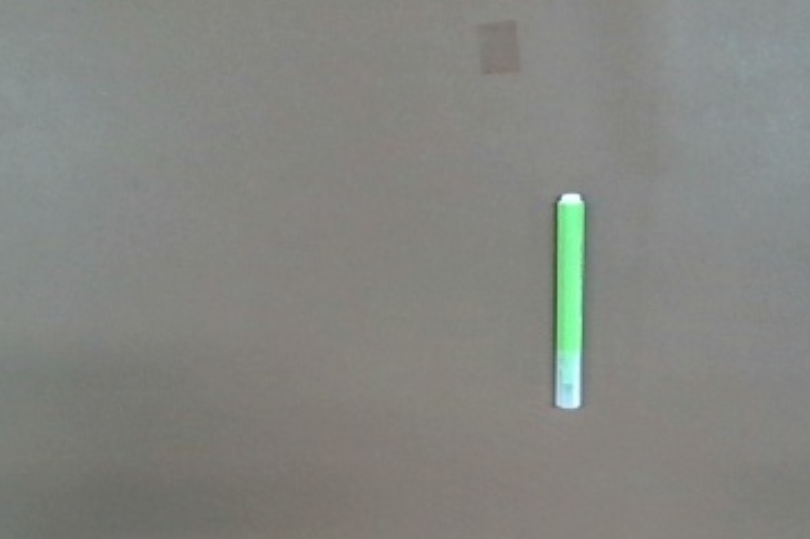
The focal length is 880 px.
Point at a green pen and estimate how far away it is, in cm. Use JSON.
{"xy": [569, 206], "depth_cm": 53.1}
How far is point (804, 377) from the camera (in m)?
0.551
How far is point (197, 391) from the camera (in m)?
0.557
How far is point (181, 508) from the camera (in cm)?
56.9
